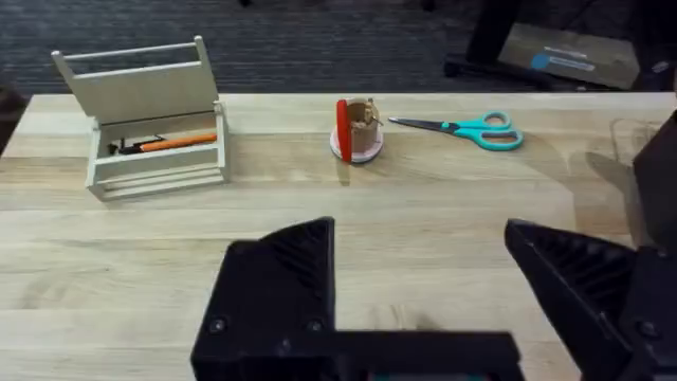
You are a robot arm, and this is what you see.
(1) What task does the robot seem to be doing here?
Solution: Tidying or picking up tabletop items
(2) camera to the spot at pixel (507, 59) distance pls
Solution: Approximately 195cm
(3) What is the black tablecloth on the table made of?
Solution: There's no tablecloth; the tabletop is bare, light wood.
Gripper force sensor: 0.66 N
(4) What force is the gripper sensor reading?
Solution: The gripper force sensor reads 0.66 N.
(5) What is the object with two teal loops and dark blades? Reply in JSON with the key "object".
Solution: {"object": "scissors"}
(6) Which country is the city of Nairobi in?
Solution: Kenya
